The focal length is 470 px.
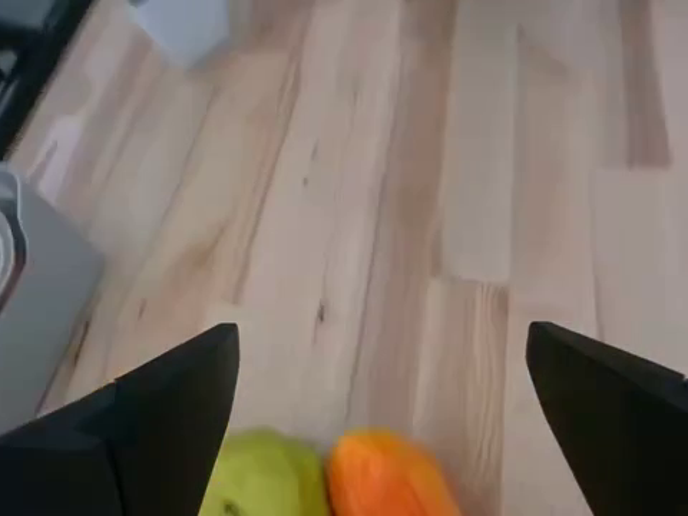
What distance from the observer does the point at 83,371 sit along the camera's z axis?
289 mm

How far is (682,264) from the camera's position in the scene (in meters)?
0.24

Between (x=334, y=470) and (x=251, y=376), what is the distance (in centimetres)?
8.9

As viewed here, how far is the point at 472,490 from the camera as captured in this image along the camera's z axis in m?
0.22

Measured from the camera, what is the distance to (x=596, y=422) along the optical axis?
82mm

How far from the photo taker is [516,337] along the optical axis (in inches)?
9.66

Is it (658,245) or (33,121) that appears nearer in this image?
(658,245)

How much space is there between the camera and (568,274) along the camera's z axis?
0.836 ft

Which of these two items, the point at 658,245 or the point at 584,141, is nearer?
the point at 658,245

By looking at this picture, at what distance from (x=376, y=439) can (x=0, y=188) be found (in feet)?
0.83

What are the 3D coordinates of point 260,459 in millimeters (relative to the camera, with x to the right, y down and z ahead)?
(-34, 81, 186)

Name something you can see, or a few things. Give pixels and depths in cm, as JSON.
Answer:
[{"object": "orange fruit", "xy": [386, 473], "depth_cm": 18.5}, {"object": "green fruit", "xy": [261, 473], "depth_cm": 18.2}]

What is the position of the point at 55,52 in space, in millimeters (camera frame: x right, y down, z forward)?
(-273, -194, 439)

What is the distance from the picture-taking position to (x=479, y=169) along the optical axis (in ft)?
0.97

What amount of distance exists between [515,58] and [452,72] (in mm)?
45

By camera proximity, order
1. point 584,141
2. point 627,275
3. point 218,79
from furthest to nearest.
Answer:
point 218,79, point 584,141, point 627,275

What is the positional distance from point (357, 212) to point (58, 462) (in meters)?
0.26

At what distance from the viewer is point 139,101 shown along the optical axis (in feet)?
1.30
